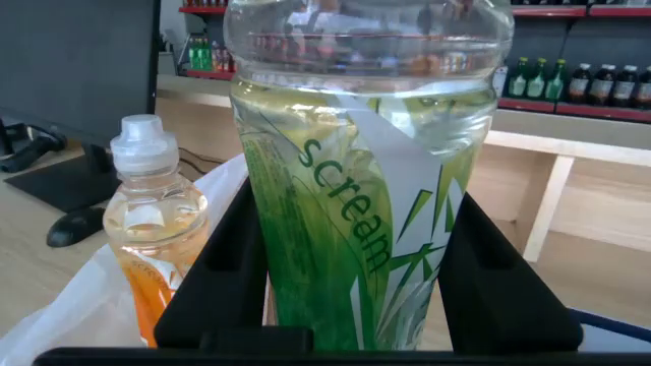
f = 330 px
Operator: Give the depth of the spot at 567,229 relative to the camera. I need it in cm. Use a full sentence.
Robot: Measured from the camera, the spot at 567,229 is 54 centimetres away.
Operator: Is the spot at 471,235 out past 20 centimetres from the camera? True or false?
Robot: False.
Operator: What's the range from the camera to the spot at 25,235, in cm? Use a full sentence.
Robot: The spot at 25,235 appears at a camera distance of 48 centimetres.
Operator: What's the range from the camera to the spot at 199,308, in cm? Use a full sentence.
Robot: Relative to the camera, the spot at 199,308 sits at a depth of 7 centimetres.
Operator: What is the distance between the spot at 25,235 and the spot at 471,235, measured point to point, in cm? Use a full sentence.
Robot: The Euclidean distance from the spot at 25,235 to the spot at 471,235 measures 61 centimetres.
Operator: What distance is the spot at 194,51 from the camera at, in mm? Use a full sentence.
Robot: The spot at 194,51 has a depth from the camera of 2115 millimetres.
